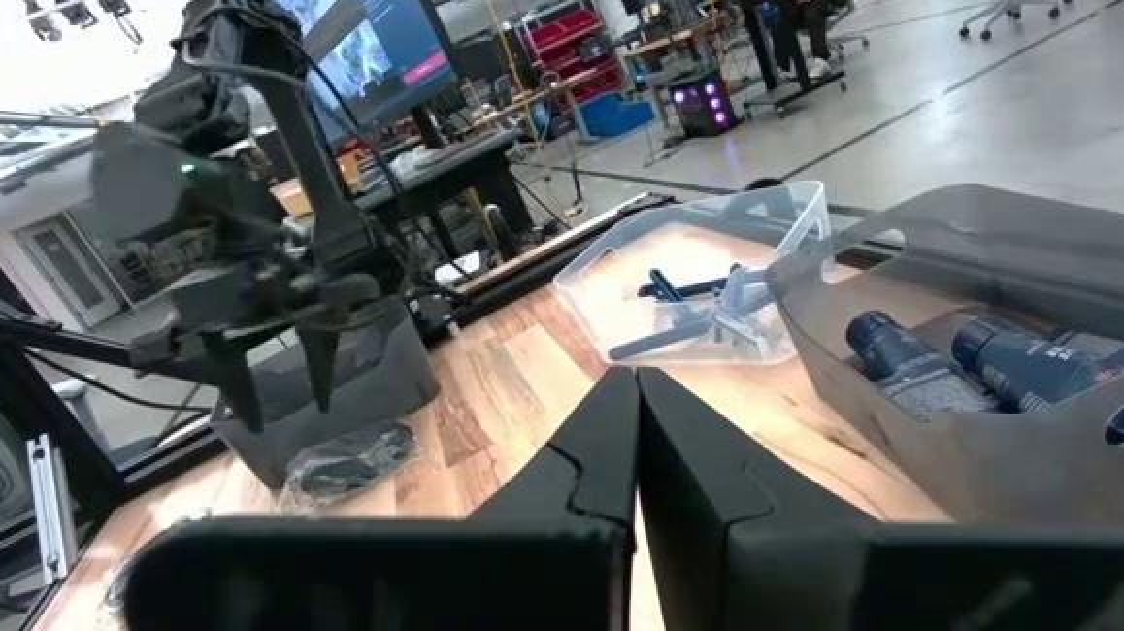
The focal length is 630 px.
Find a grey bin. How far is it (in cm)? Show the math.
Location: (387, 385)
Edge pixels: (229, 448), (420, 340)
Apparent size = sqrt((420 - 229)**2 + (448 - 340)**2) = 219 px
Real size ~ 18.8 cm
Depth = focal length * real size / apparent size = 630 * 18.8 / 219 = 54.1 cm
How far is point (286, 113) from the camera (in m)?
0.640
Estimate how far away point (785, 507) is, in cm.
6.1
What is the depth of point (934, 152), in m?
2.391
